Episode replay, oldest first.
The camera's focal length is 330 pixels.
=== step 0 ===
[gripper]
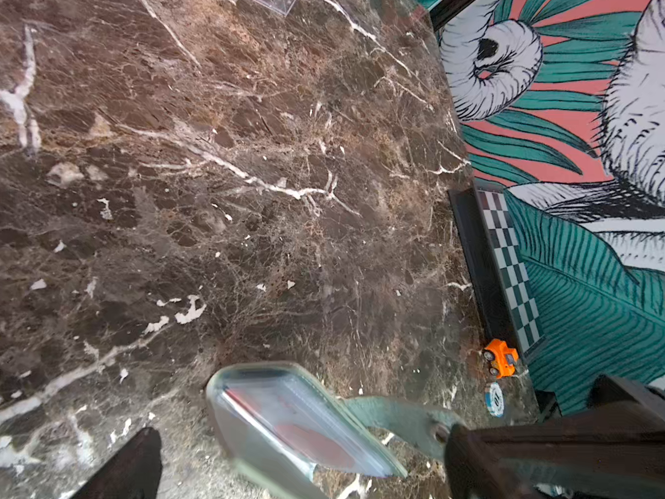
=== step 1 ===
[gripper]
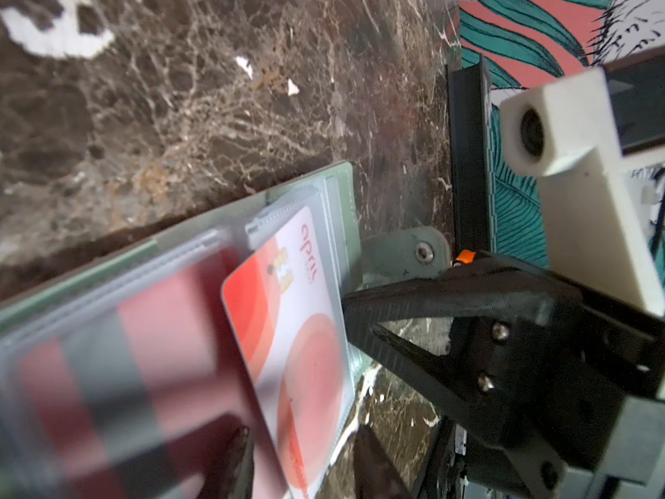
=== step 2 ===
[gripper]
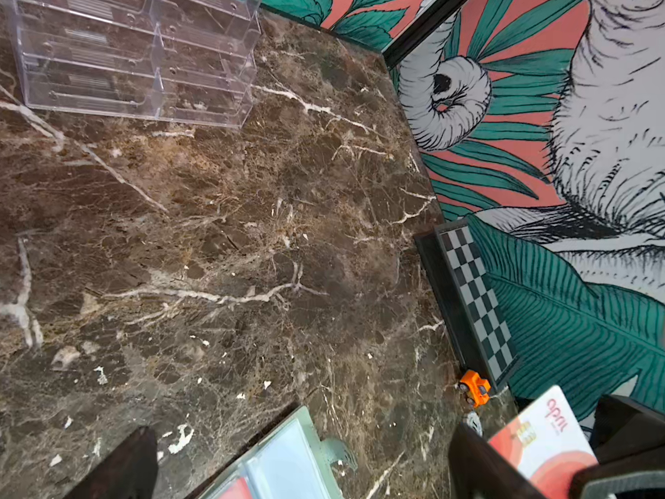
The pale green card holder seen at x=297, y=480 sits 0.292 m from the camera.
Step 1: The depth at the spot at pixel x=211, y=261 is 0.085 m.
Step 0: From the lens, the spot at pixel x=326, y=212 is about 0.319 m away.
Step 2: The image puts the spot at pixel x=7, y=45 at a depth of 0.238 m.
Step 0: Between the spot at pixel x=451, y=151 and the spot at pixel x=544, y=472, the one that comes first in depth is the spot at pixel x=544, y=472.
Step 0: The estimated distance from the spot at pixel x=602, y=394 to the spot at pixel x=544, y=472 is 0.067 m.
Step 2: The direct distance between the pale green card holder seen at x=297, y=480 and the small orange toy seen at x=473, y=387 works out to 0.322 m.
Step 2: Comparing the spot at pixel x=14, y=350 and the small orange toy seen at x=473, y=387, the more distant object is the small orange toy seen at x=473, y=387.
